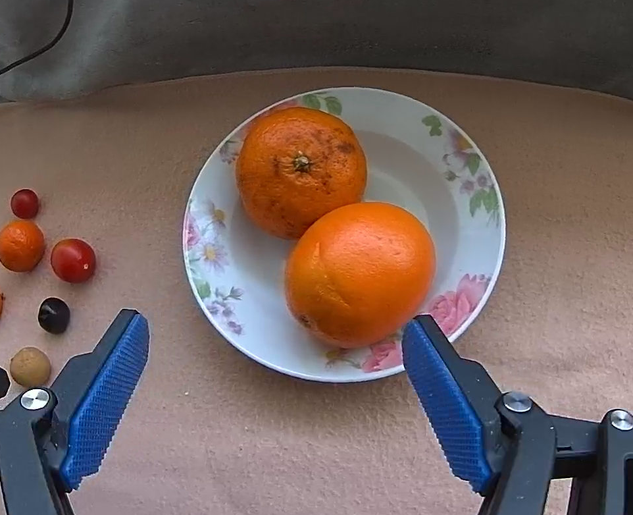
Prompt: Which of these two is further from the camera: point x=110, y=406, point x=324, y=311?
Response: Point x=324, y=311.

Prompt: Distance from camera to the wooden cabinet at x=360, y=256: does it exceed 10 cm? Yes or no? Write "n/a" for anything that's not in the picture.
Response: n/a

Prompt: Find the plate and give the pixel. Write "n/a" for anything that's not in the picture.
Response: x=468, y=165

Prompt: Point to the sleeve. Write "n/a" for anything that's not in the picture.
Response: n/a

